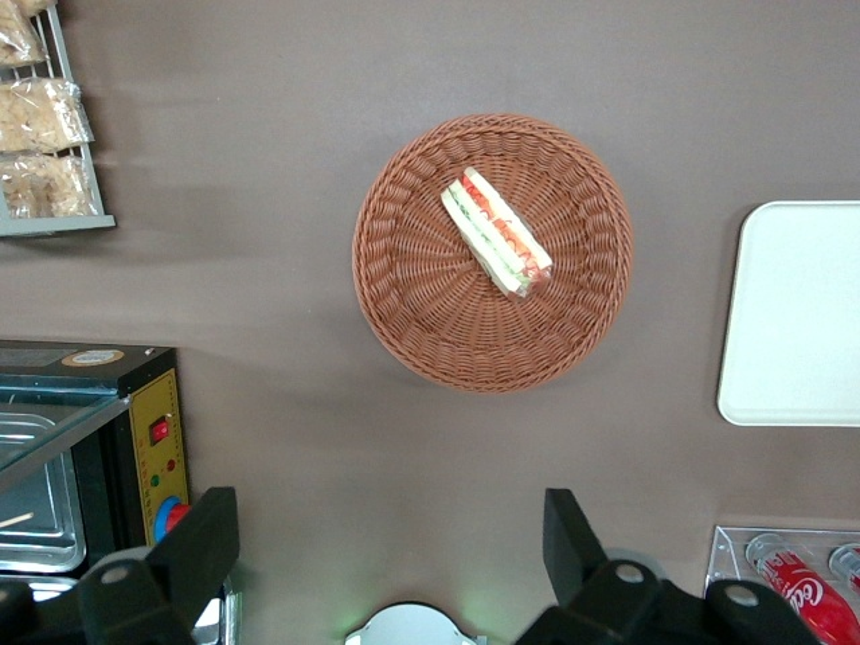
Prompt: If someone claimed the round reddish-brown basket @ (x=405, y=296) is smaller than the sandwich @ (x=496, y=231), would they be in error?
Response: yes

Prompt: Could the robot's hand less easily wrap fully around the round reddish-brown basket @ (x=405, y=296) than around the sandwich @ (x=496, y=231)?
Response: yes

